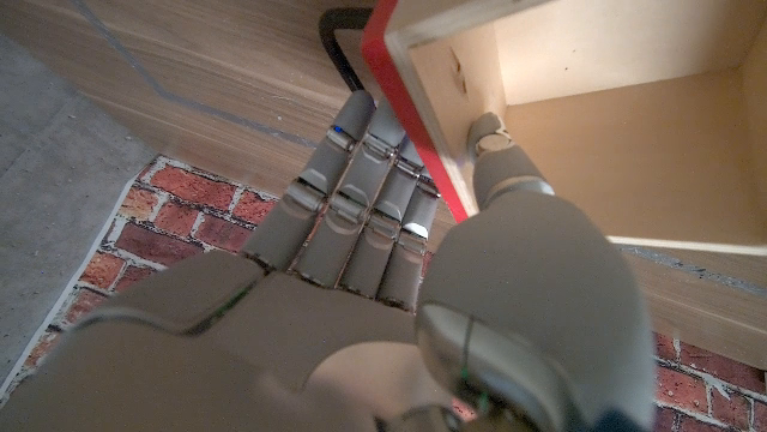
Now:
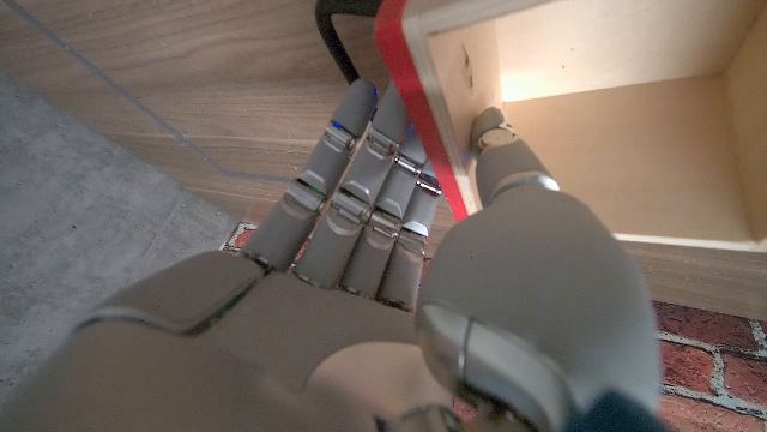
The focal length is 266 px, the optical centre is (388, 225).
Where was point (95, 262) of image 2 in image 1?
out of view
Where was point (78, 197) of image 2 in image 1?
out of view
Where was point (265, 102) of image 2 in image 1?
[274, 27]
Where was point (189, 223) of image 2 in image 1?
[83, 144]
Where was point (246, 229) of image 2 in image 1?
[168, 166]
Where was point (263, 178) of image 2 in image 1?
[222, 115]
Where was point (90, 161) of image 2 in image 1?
out of view
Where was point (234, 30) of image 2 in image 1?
out of view
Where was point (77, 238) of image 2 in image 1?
out of view
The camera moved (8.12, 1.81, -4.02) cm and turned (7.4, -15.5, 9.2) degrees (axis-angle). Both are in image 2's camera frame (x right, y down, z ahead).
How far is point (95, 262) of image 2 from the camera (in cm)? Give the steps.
Match in image 1: out of view, so can't triangulate
Estimated depth ≈ 51.1 cm
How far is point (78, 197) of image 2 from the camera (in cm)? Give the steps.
Match in image 1: out of view, so can't triangulate
Estimated depth ≈ 47.9 cm
